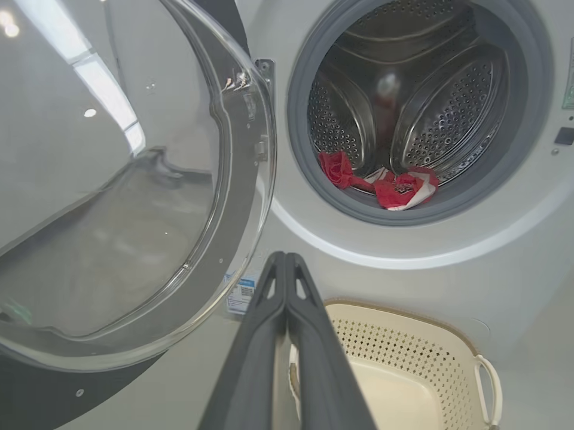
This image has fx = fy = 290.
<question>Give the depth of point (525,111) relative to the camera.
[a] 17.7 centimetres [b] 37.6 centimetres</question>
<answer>b</answer>
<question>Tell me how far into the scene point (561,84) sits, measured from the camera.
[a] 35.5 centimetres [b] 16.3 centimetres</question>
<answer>a</answer>
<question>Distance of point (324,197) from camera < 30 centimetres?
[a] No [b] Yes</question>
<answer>a</answer>
